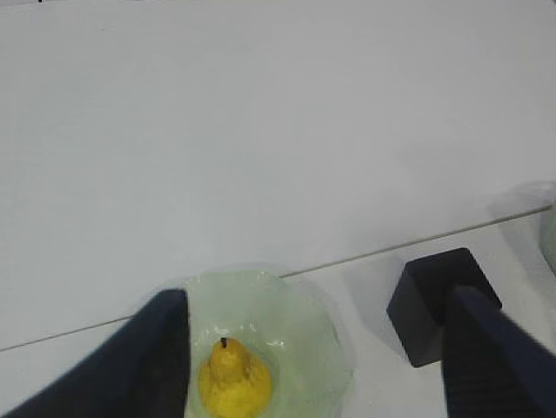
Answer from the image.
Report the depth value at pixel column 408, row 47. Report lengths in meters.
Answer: 0.978
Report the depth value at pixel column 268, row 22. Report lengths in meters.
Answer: 0.994
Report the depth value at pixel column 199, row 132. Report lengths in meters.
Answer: 0.834
